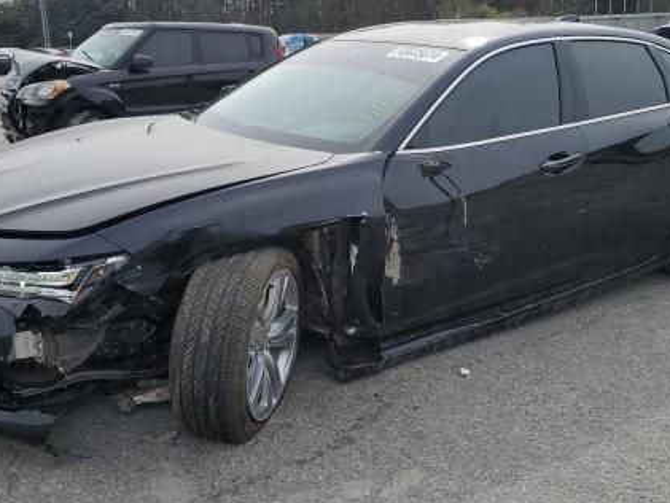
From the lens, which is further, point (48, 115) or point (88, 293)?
point (48, 115)

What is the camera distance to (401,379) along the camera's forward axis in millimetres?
3817

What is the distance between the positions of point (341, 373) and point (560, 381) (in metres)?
1.02

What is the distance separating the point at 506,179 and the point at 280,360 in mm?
1355

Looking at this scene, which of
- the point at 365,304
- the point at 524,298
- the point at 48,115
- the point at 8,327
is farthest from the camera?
the point at 48,115

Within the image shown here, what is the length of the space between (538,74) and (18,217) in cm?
259

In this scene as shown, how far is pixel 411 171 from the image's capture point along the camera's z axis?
3600 millimetres

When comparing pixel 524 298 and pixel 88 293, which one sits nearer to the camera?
pixel 88 293

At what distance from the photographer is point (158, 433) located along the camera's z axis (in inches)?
131

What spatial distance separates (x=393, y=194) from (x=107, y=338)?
1.29m

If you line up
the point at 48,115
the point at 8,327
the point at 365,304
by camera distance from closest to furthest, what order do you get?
the point at 8,327 < the point at 365,304 < the point at 48,115

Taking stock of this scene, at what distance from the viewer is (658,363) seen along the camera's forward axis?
400cm

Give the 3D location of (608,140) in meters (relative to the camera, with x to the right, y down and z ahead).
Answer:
(1.42, -0.57, 4.32)

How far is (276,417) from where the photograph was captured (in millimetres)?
3468

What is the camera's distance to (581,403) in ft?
11.8

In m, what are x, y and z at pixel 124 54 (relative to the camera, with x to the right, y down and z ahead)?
(-2.49, -2.33, 9.91)

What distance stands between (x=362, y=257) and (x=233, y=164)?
2.13 ft

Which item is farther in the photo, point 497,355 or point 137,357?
point 497,355

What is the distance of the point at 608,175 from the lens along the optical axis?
14.2 feet

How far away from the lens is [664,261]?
4910 millimetres

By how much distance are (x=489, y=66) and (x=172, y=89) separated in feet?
21.8

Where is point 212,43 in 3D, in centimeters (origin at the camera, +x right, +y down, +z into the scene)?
(-153, -260, 1046)

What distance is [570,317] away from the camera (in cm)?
456
